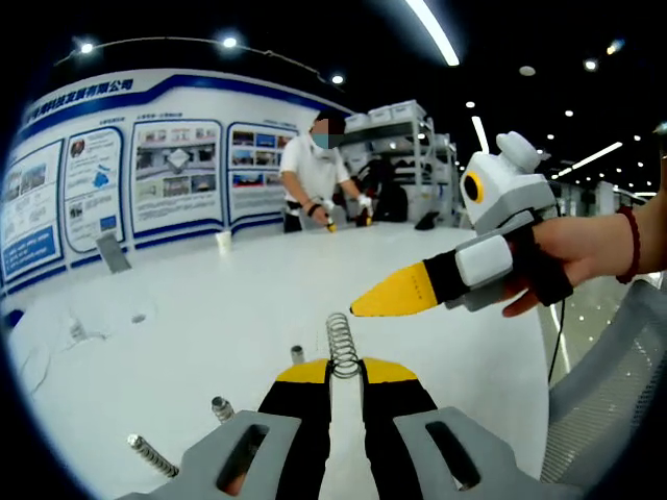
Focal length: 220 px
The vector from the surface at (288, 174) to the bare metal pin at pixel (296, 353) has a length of 1.32 m.
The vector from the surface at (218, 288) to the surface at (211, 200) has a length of 1.81 m.
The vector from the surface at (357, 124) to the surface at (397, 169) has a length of 0.80 m.
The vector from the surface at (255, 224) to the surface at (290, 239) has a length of 1.42 m.
